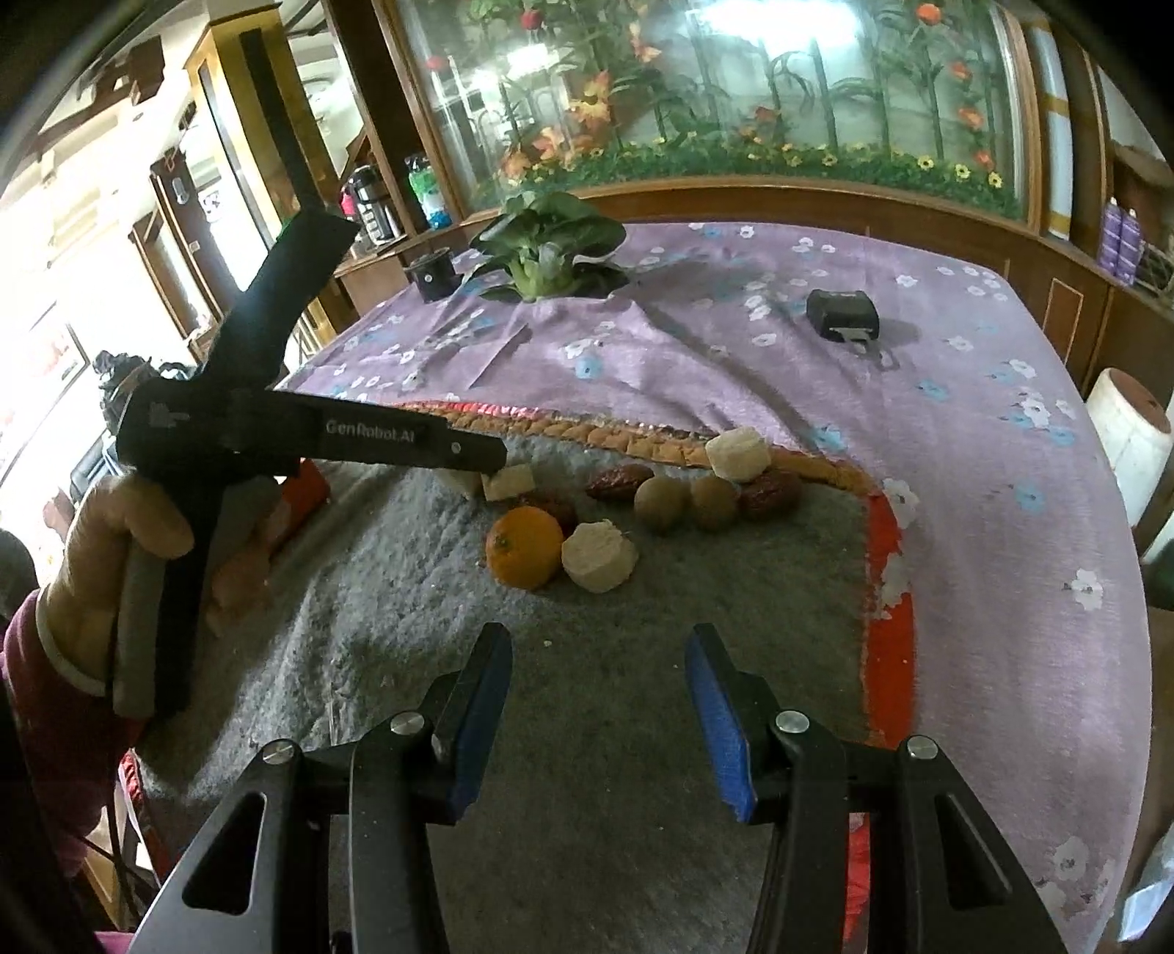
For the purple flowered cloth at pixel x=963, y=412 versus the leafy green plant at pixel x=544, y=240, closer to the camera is the purple flowered cloth.
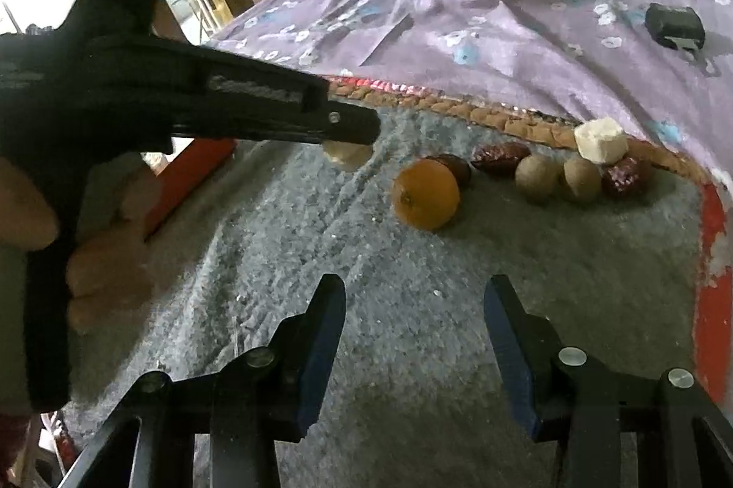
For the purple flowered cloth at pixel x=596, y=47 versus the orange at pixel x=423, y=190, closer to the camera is the orange.
